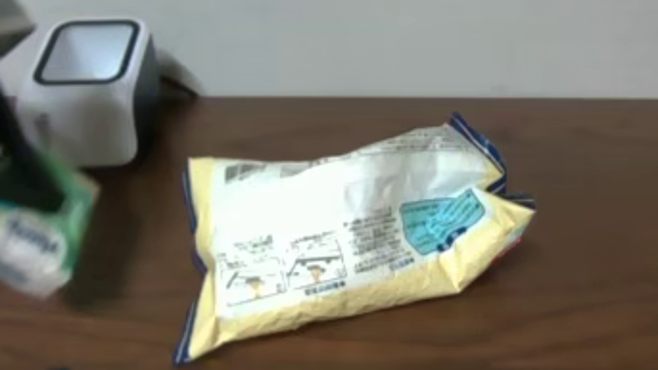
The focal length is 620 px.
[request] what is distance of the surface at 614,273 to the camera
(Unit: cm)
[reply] 35.7 centimetres.
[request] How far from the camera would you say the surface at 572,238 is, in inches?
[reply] 15.4 inches.
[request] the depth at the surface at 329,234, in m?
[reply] 0.330 metres.
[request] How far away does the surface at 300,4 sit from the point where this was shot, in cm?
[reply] 56.8 centimetres.
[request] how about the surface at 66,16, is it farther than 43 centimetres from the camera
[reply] Yes.
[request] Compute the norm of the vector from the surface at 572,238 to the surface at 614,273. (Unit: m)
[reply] 0.040 metres.
